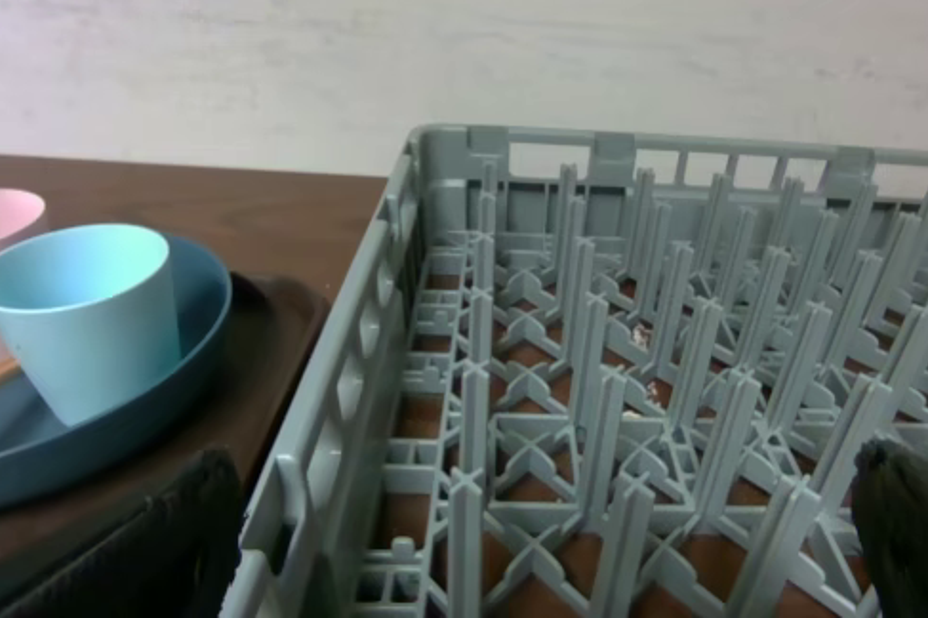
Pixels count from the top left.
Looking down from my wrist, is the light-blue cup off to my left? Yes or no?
yes
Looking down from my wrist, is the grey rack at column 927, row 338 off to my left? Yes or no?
no
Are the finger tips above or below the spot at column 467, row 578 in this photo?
above
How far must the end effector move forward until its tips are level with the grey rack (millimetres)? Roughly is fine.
146 millimeters
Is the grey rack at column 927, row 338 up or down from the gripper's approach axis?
down
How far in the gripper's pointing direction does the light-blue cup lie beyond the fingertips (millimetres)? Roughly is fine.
201 millimeters
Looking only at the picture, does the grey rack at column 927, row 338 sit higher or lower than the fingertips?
higher
